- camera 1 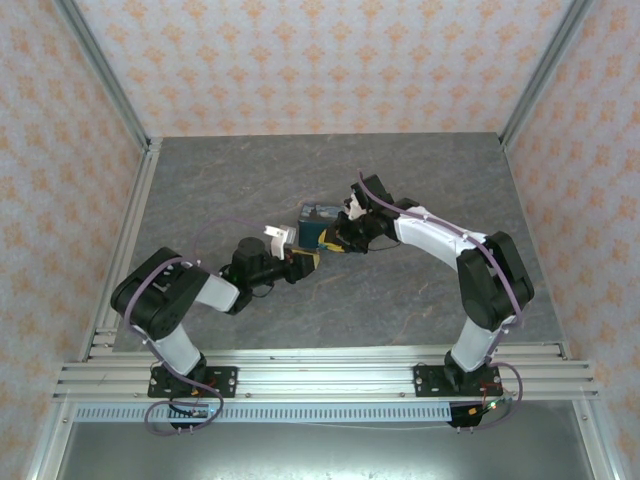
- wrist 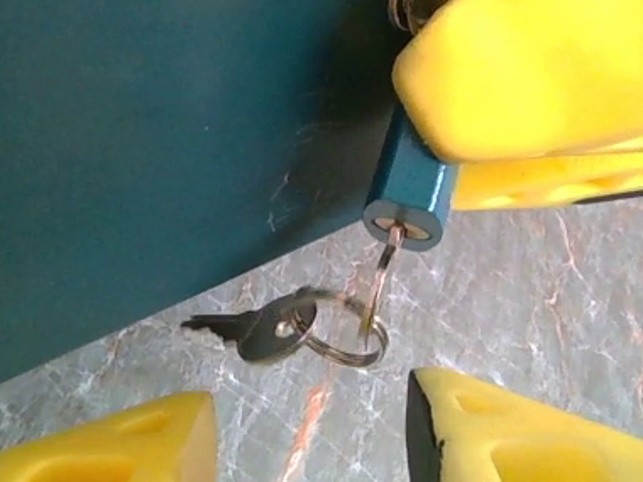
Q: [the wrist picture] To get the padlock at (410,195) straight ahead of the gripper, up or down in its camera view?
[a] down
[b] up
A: b
